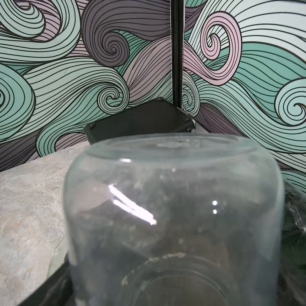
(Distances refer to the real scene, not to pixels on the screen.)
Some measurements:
[INFO] d(the spot at pixel <251, 43>, the spot at pixel <159, 67>): 0.326 metres
[INFO] the spot at pixel <251, 43> depth: 0.382 metres
[INFO] camera range to the spot at pixel <50, 245>: 0.382 metres
[INFO] distance camera to the spot at pixel <159, 67>: 0.628 metres
[INFO] the spot at pixel <253, 126> observed depth: 0.447 metres
[INFO] straight-line distance the spot at pixel <133, 11> to the spot at pixel <253, 126>: 0.460 metres
[INFO] the spot at pixel <73, 102> distance from the spot at pixel <25, 102>: 0.117 metres
